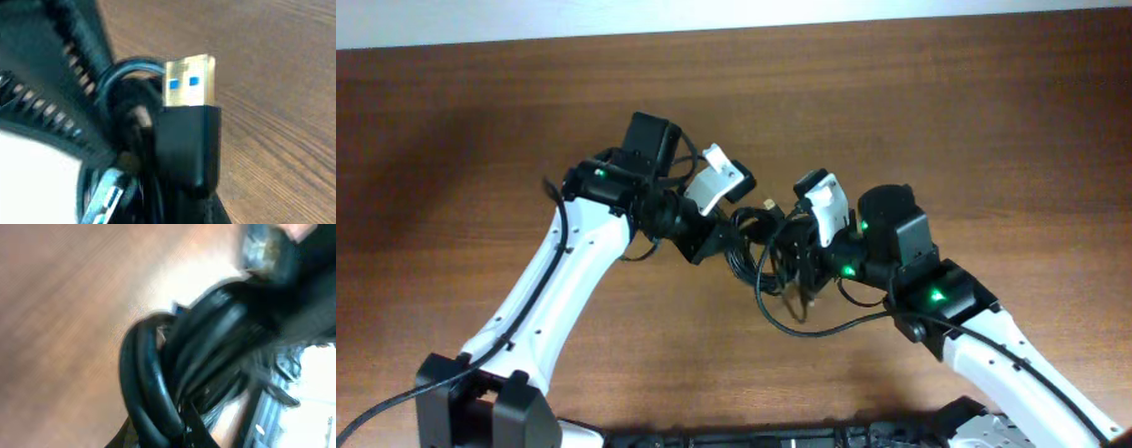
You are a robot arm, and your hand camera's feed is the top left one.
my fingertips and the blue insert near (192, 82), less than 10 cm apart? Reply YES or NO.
YES
